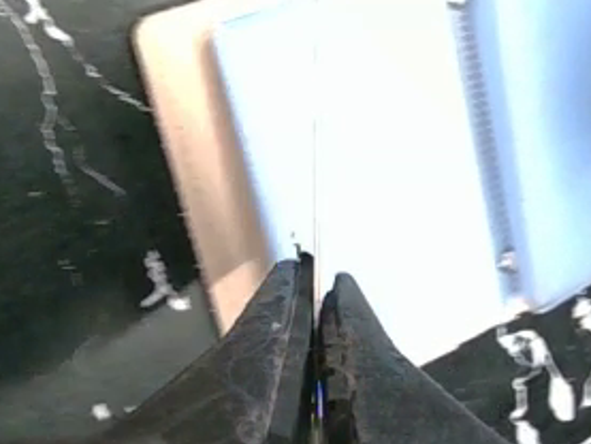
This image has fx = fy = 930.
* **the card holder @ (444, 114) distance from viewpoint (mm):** 223
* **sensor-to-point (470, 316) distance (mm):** 241
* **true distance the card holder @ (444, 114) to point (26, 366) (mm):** 112
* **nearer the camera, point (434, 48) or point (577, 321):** point (434, 48)
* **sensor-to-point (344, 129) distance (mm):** 214
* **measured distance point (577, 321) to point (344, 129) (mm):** 100
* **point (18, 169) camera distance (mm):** 193
